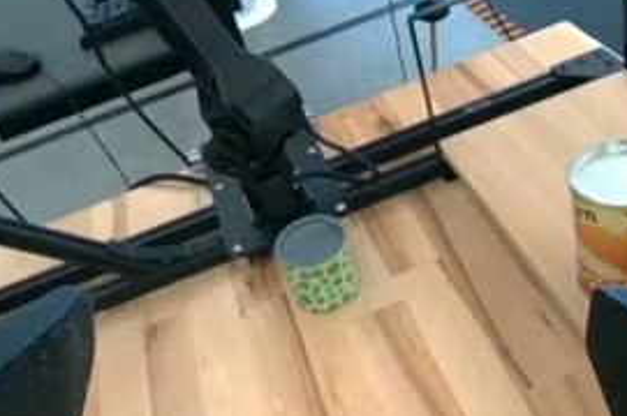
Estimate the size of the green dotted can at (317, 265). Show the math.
Actual size ~ 8.2 cm
Edge pixels: (303, 221), (333, 311)
Size in pixels = sqrt((333 - 303)**2 + (311 - 221)**2) = 95 px
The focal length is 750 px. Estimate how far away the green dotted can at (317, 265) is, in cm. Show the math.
Depth = focal length * actual size / size in pixels = 750 * 8.2 / 95 = 64.7 cm
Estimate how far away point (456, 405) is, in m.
0.547
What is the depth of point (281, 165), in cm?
71.0
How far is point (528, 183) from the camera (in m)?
0.641
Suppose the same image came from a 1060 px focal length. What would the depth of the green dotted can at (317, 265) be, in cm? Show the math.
Depth = focal length * actual size / size in pixels = 1060 * 8.2 / 95 = 91.5 cm
